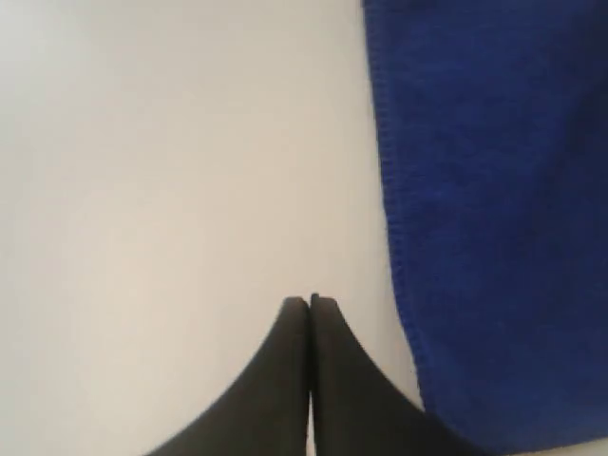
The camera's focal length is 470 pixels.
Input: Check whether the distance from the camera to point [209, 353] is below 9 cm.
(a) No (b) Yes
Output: a
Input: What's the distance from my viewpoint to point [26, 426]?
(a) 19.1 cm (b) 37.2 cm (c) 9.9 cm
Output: a
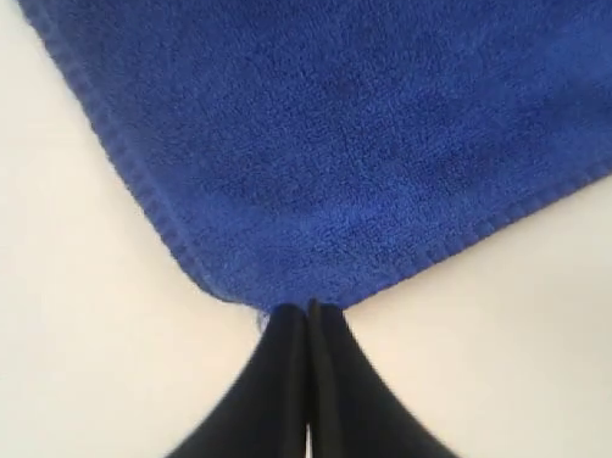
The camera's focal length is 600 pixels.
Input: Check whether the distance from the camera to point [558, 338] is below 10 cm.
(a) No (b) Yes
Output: a
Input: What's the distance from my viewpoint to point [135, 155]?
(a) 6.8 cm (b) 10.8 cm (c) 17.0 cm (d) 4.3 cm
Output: c
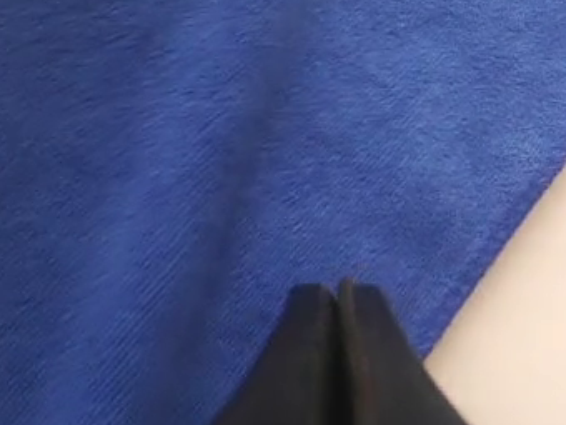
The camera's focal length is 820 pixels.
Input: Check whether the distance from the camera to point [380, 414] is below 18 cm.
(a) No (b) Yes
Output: b
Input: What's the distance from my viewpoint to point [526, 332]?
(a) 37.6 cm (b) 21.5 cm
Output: b
